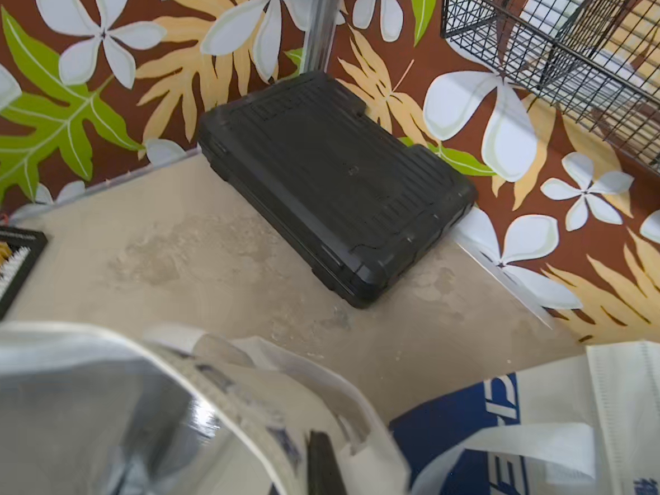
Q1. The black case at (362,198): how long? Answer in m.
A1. roughly 0.355 metres

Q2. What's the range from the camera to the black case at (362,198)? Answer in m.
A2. roughly 0.516 metres

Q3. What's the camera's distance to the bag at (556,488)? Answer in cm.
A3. roughly 21.8 centimetres

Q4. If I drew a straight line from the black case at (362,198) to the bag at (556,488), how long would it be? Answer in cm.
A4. roughly 35.9 centimetres

